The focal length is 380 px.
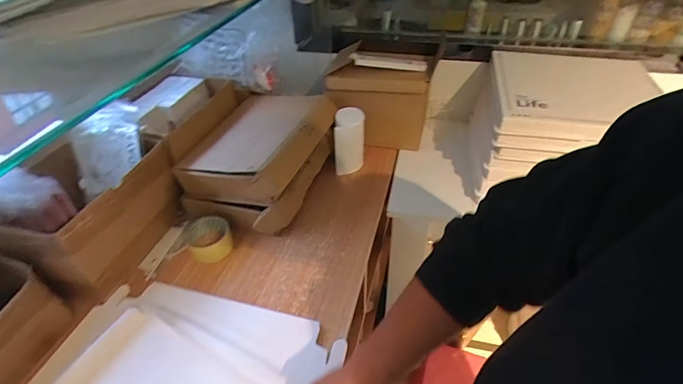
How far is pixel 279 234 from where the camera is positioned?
2.503 ft

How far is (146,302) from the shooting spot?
0.62 m

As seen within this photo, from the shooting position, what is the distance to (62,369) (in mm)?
528

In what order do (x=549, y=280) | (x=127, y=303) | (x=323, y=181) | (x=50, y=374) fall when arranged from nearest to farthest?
(x=549, y=280) < (x=50, y=374) < (x=127, y=303) < (x=323, y=181)

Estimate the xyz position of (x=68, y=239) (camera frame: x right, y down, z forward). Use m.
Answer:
(-0.398, 0.069, 0.554)

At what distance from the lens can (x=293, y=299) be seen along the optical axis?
653mm

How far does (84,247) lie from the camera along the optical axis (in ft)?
1.90

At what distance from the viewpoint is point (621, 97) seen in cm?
93.1

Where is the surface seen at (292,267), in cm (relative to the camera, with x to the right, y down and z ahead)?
(-9.1, 14.1, 71.0)

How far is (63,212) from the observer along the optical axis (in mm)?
533

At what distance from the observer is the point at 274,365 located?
54.8cm

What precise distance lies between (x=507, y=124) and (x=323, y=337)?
0.51 metres

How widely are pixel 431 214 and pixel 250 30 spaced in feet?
1.85

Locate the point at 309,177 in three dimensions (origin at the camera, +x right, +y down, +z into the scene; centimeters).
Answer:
(-7.1, -3.2, 83.6)

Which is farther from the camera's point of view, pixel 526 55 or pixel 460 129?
pixel 460 129

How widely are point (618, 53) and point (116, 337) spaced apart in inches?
47.82

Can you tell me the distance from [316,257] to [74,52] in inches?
19.02

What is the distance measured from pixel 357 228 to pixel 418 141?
0.35 metres

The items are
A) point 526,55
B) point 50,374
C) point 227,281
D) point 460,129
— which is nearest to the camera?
point 50,374

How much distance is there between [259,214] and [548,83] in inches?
30.25

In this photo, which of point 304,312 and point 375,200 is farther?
point 375,200

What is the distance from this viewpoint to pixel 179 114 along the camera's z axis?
847mm

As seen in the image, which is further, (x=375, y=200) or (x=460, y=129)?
(x=460, y=129)
